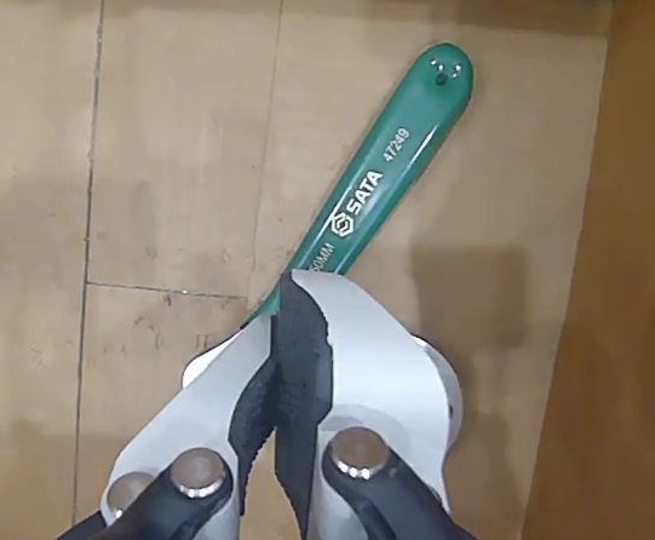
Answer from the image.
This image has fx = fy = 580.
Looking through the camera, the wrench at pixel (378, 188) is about 7.7 in away.
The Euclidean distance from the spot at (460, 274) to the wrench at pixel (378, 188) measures 1.7 in.
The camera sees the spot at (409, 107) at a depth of 7.6 in.
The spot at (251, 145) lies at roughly 8.1 in from the camera.
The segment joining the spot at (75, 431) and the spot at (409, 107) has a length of 6.7 in.
